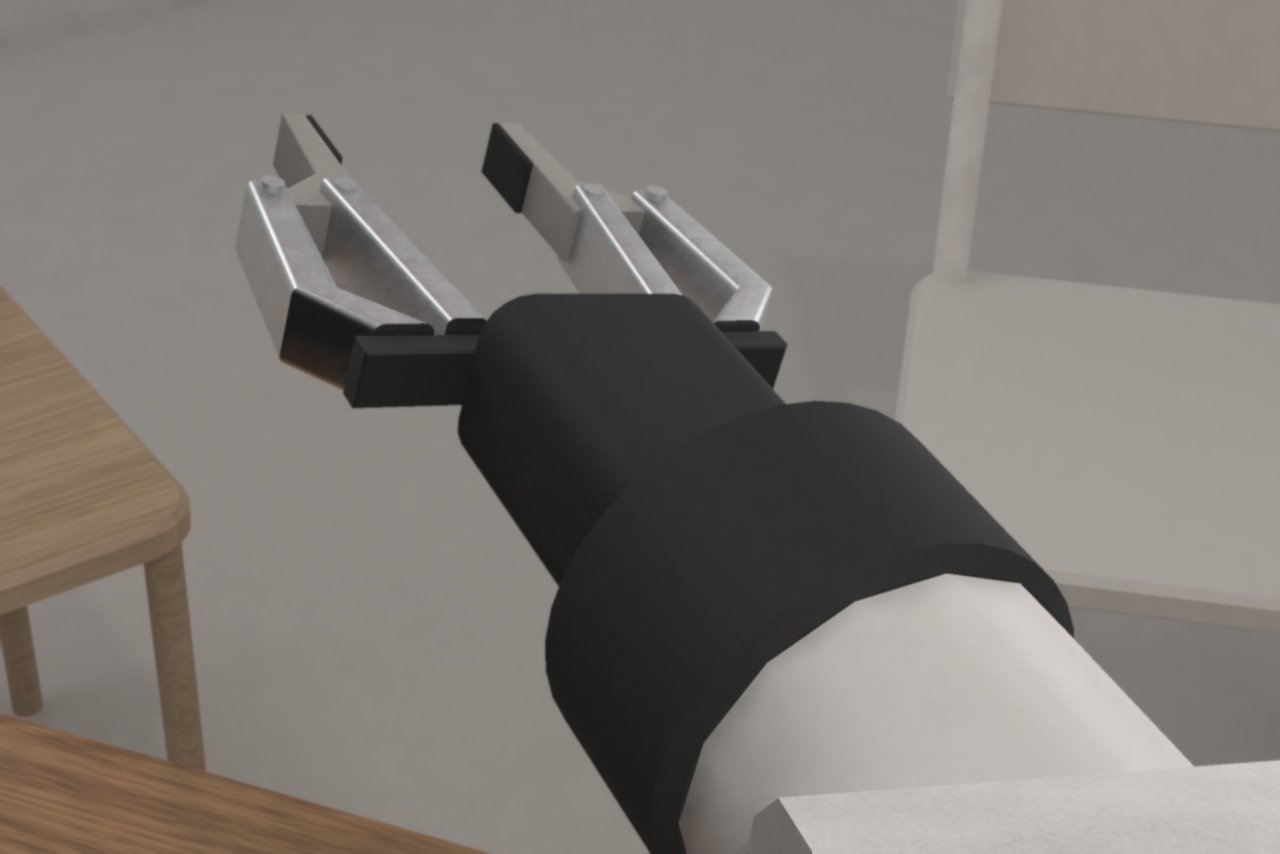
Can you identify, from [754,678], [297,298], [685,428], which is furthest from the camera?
[297,298]

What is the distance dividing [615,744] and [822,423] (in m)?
0.057

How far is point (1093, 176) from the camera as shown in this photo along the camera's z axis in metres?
3.004

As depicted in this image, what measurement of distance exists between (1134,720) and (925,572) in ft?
0.115

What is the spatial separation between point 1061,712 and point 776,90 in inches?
117.06

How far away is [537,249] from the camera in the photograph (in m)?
2.785

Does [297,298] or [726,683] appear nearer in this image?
[726,683]

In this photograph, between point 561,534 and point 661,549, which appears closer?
point 661,549

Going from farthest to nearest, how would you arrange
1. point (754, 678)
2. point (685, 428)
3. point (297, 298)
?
1. point (297, 298)
2. point (685, 428)
3. point (754, 678)

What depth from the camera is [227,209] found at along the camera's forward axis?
2.849m

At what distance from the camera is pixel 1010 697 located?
285 mm

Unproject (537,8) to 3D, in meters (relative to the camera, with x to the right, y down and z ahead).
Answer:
(-0.162, -0.660, 3.429)

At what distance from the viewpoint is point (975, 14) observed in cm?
168.7

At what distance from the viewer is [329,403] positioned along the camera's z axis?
8.117 feet

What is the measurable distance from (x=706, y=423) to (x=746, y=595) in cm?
6.0

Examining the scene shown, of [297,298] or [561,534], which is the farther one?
[297,298]

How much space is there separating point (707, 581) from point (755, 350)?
11.3 centimetres

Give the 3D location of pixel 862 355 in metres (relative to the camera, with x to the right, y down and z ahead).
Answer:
(0.266, -0.085, 2.595)

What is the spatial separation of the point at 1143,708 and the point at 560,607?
183.3 centimetres

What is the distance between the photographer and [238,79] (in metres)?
3.179

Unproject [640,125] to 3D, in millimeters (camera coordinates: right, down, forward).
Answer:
(1, -429, 3093)

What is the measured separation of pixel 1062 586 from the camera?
58.84 inches

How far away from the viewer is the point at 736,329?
417mm
